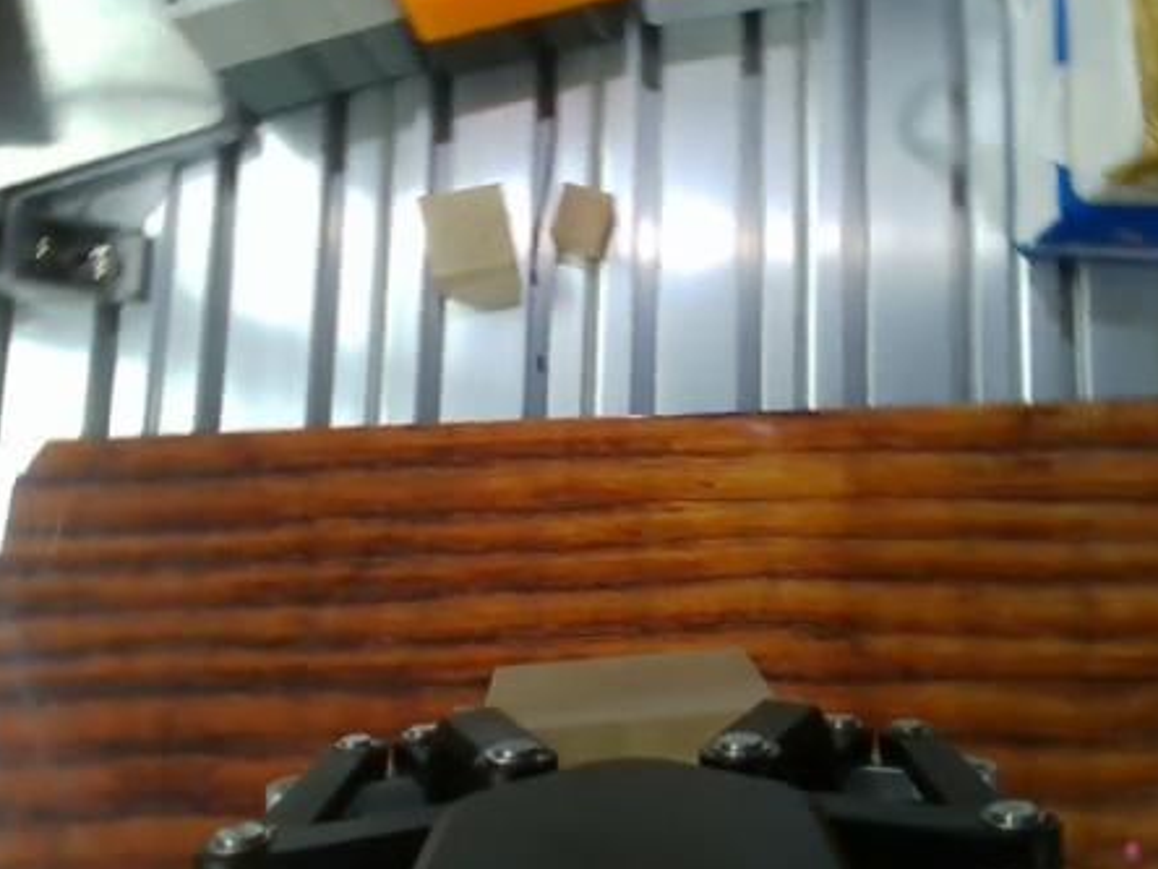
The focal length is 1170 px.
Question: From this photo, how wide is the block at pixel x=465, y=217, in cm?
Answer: 3.0 centimetres, roughly.

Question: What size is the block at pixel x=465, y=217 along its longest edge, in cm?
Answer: 4.2 centimetres end to end.

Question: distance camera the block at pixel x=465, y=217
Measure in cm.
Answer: The depth is 41.7 centimetres.

